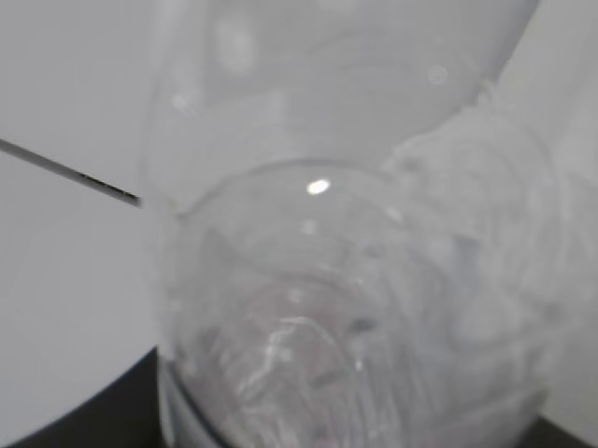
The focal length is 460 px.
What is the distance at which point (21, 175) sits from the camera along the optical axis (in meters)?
0.349

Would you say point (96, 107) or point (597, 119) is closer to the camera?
point (597, 119)

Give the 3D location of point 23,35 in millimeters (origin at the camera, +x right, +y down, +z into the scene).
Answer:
(-193, -121, 324)

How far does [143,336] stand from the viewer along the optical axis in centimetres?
41.0

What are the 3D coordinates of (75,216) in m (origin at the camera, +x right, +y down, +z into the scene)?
(-0.178, 0.006, 0.368)

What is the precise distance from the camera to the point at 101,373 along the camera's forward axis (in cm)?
40.8

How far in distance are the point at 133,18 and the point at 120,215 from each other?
0.152m

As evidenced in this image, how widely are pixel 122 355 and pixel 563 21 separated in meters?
0.452

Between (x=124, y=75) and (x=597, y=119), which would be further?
(x=124, y=75)

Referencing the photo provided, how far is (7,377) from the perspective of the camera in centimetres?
38.7

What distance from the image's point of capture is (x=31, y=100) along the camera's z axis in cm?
33.6

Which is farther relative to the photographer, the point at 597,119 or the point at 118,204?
the point at 118,204

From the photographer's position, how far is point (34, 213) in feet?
1.177

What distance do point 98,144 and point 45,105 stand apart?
0.044 m

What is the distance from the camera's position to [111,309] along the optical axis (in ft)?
1.300

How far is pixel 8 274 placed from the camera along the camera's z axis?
0.367 m

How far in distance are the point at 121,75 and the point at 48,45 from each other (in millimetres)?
51

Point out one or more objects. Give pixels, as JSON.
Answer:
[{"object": "bottle", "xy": [345, 281]}]
